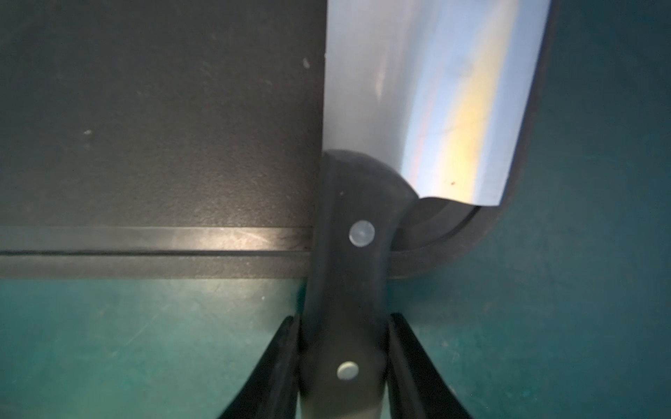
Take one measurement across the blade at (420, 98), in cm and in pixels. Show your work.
Actual size ≈ 6.8 cm
Endpoints: (324, 95), (525, 103)
Size in the image = √((525 − 324)² + (103 − 95)²) = 201 px
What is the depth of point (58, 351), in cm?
10.1
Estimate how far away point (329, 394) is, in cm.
7.7
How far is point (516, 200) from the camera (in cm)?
9.0
